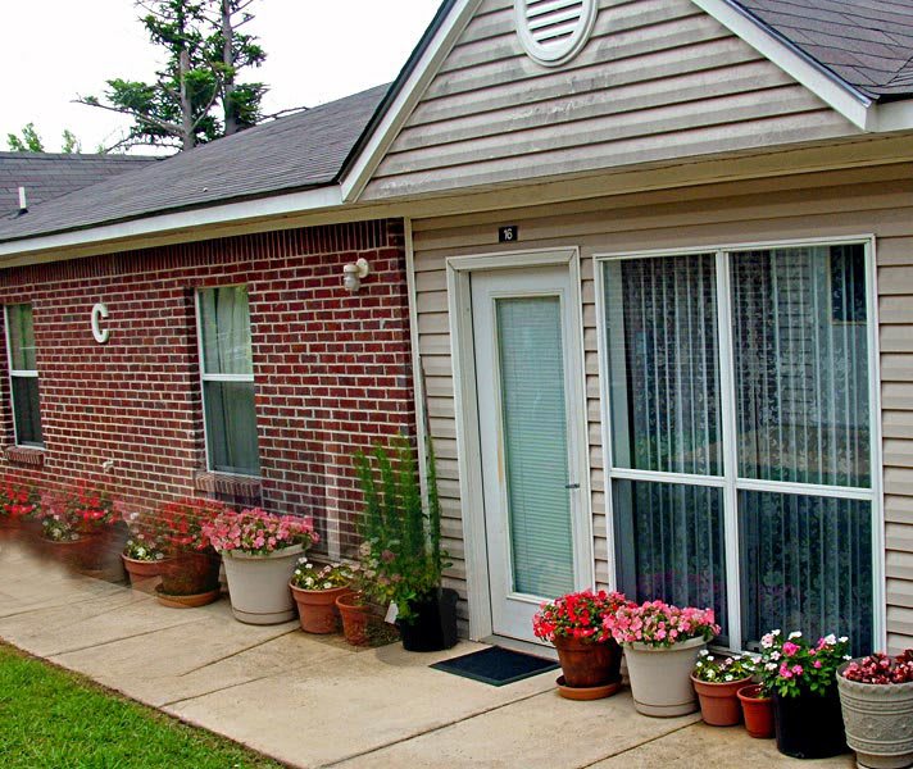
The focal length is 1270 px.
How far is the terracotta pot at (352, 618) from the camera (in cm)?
811.7
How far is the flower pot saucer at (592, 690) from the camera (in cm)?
671.9
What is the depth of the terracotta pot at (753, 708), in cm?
591.4
